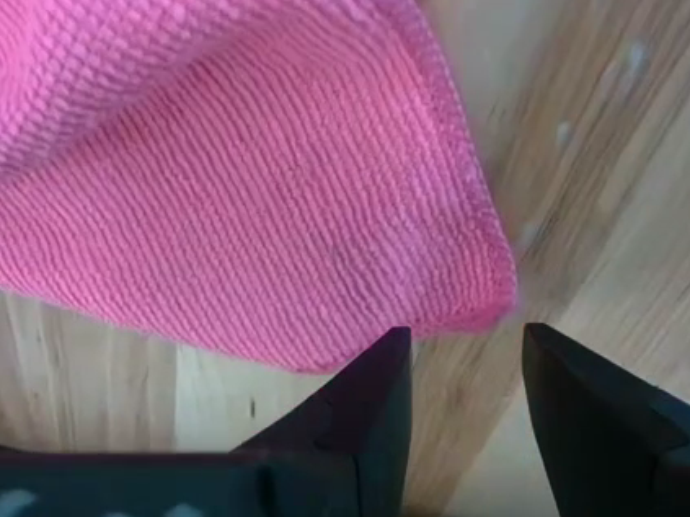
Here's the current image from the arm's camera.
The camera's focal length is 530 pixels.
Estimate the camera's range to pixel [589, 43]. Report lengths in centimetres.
8.3 cm
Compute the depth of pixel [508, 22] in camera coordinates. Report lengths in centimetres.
8.4 cm
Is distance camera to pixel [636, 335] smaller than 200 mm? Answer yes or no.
yes
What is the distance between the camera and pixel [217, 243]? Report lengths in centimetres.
11.7 cm
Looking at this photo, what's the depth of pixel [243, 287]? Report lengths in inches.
4.8 in
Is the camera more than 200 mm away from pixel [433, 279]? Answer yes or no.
no
